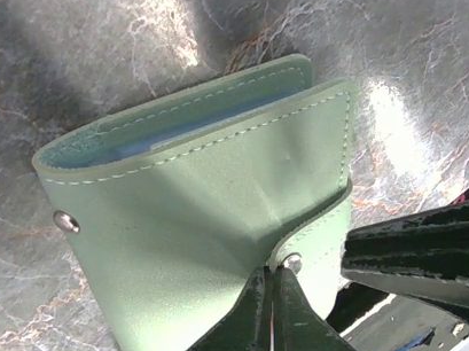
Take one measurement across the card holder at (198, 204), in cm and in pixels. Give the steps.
Real span ≈ 7.9 cm
Edge pixels: (80, 265), (350, 137)
Span in the image = √((350 - 80)² + (265 - 137)²) = 299 px
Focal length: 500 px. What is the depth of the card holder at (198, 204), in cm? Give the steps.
Depth = focal length · real span / span in the image = 500 · 7.9 / 299 = 13.2 cm
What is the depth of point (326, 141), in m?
0.13
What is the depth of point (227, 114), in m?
0.13
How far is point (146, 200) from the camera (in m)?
0.11
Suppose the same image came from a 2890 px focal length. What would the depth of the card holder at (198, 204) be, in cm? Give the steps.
Depth = focal length · real span / span in the image = 2890 · 7.9 / 299 = 76.4 cm
